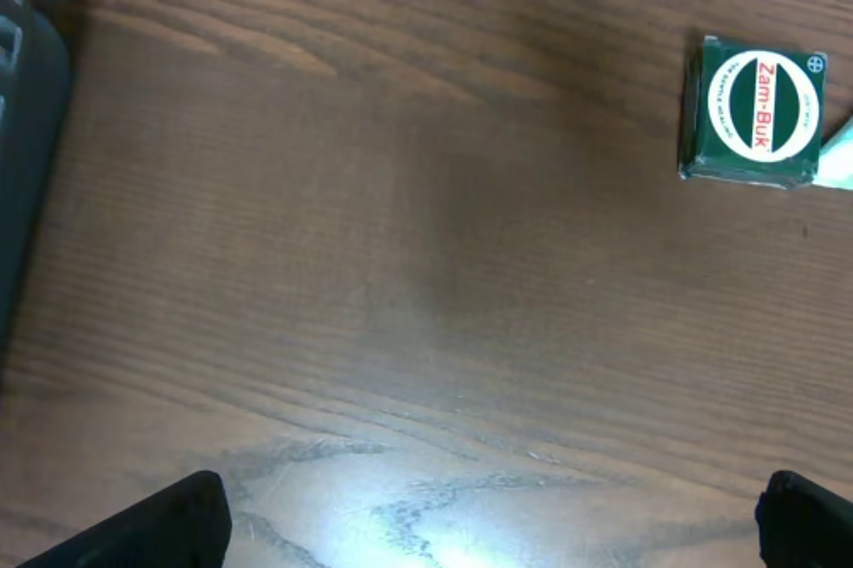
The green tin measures 0.064 m across.
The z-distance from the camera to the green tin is 0.265 m.
